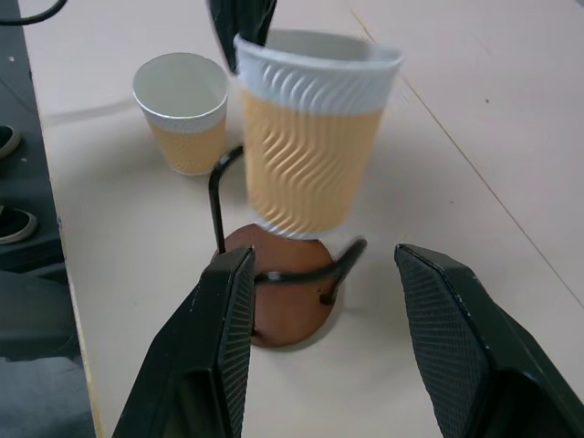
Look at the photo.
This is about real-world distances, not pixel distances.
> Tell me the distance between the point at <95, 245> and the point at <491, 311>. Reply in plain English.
The estimated distance from the point at <491, 311> to the point at <95, 245> is 30.6 cm.
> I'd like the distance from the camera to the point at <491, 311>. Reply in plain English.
The z-distance from the camera to the point at <491, 311> is 6.8 cm.
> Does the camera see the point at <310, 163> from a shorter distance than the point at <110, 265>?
Yes
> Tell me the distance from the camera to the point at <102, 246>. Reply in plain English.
The distance from the camera to the point at <102, 246> is 30.0 cm.
